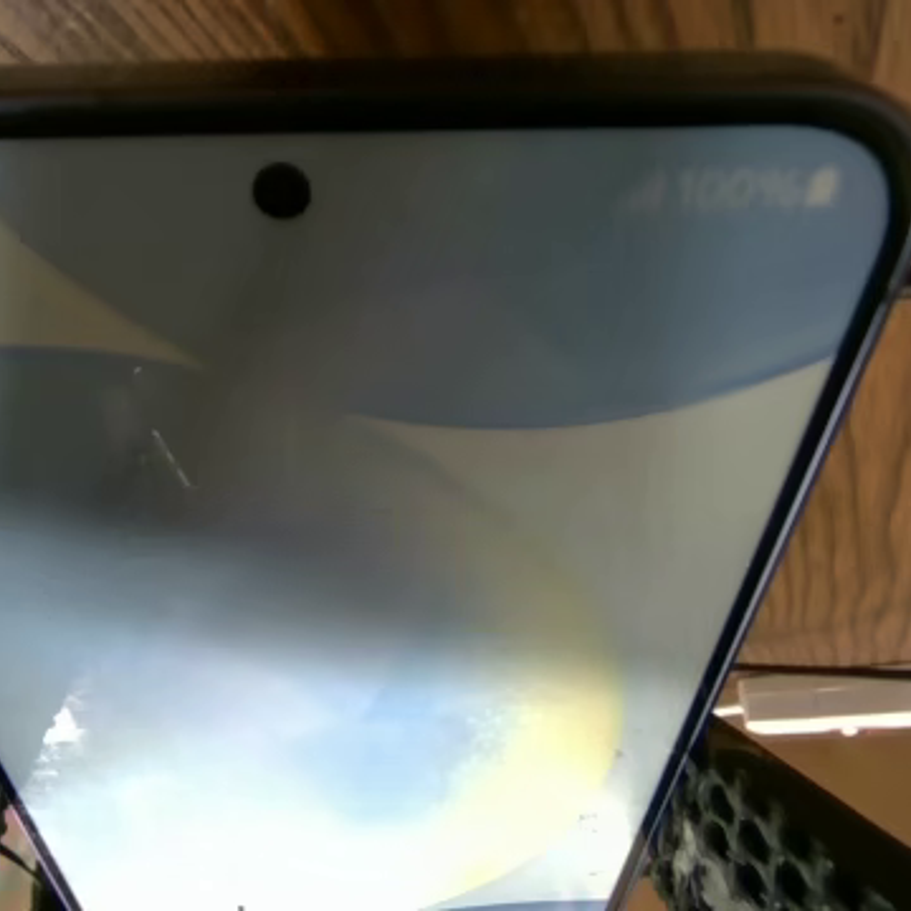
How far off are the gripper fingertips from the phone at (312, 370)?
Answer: 2.2 inches
